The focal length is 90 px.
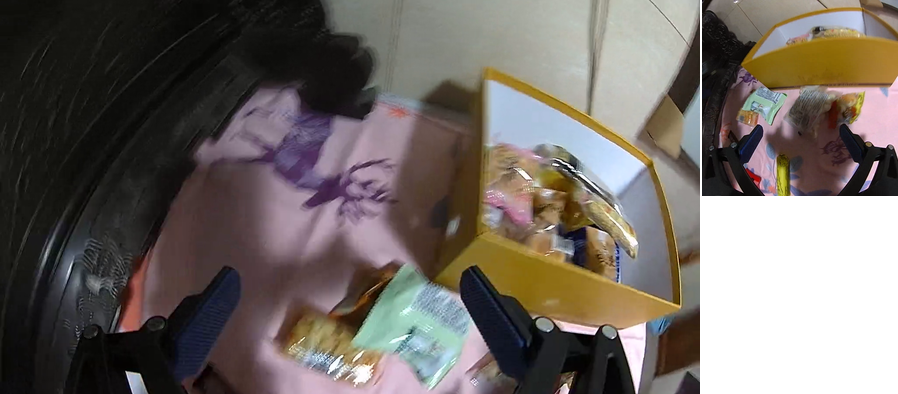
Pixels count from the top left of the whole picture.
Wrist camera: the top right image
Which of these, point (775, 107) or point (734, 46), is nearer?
point (775, 107)

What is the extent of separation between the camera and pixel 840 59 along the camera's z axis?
11.7cm

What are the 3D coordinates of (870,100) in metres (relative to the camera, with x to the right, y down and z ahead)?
(0.144, 0.006, 0.149)

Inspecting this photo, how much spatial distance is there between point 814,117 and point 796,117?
35mm

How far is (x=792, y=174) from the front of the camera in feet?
0.467

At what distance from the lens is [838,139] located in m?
0.146

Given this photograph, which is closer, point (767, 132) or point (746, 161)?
point (746, 161)

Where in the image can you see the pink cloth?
(885, 120)

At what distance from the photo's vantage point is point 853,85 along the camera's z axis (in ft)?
0.552

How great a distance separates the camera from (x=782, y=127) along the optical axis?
7.91 inches

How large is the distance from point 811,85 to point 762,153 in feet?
0.675

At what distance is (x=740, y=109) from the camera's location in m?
0.248

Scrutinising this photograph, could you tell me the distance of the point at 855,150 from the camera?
0.065 m

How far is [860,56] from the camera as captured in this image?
102 mm

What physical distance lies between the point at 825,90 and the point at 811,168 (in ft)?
0.509

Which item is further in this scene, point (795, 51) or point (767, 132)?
point (767, 132)

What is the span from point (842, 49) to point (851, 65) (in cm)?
3.7

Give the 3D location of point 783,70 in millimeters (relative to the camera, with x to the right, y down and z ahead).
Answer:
(-30, -52, 167)
